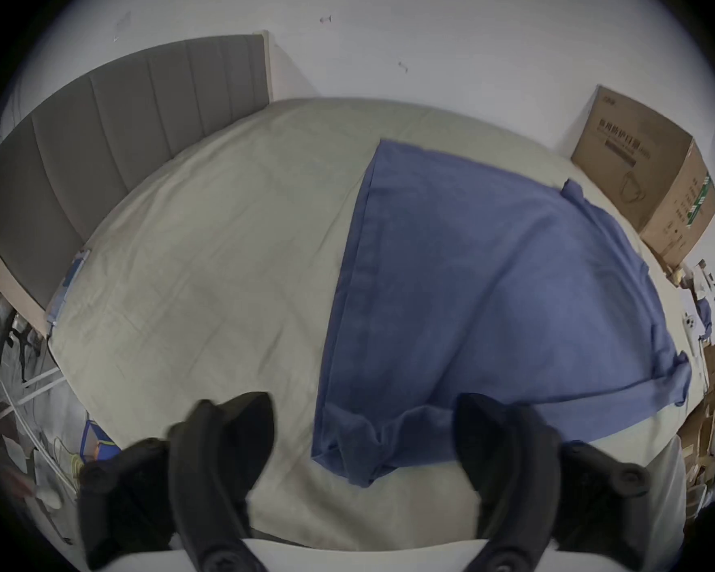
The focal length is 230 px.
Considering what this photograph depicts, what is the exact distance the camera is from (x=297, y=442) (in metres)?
0.11

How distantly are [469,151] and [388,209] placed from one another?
339 millimetres

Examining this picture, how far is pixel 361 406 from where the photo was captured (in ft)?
0.42

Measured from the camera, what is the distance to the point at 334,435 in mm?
115

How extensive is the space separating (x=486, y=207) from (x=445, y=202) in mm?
64

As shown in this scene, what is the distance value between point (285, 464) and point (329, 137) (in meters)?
0.50

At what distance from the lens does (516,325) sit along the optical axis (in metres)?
0.17

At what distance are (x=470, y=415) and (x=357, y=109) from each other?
0.80 meters

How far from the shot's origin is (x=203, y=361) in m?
0.14

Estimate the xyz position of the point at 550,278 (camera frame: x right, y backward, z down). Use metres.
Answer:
(0.221, -0.204, -0.010)

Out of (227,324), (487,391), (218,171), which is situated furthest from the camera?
(218,171)

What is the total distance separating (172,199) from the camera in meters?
0.28

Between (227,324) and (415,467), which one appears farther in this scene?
(227,324)

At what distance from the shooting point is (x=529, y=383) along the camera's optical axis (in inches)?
5.33

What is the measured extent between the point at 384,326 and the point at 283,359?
74 millimetres

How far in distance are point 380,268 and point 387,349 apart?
0.07 metres

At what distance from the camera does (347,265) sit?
7.82 inches

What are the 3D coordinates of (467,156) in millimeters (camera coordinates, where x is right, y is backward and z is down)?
(221, -386, -264)

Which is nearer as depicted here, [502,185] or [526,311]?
[526,311]

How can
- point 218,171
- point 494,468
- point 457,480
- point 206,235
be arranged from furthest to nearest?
point 218,171, point 206,235, point 457,480, point 494,468

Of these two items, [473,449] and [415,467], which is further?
[415,467]

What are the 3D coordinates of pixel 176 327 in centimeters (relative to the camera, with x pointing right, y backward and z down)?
(-15.4, -15.5, 3.4)

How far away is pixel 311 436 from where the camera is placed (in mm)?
117
